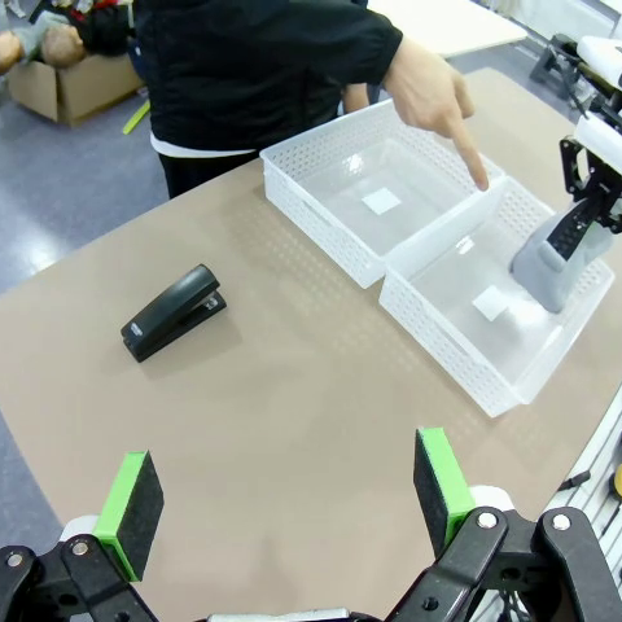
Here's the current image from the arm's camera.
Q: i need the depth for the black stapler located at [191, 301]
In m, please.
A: 0.478 meters
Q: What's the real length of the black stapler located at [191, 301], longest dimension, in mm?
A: 115 millimeters
